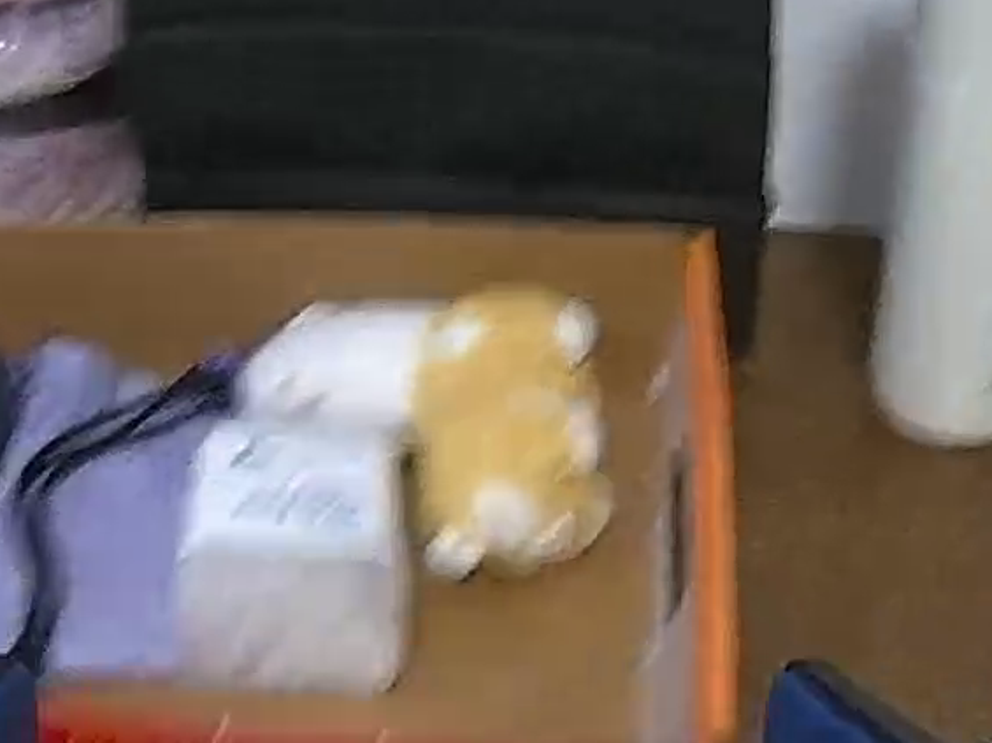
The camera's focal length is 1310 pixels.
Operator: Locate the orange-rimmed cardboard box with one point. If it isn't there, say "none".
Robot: (701, 489)
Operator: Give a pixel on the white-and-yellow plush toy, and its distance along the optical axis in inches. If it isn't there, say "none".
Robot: (490, 418), 15in
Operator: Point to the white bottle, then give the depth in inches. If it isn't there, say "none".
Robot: (991, 102), 15in
